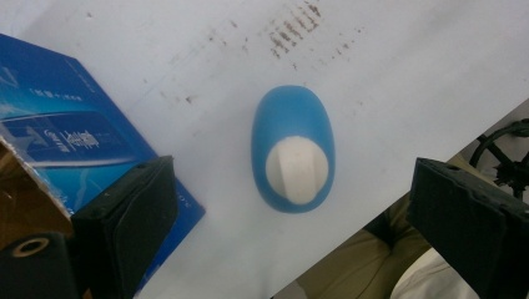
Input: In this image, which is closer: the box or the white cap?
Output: white cap
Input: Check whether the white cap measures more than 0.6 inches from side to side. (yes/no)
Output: yes
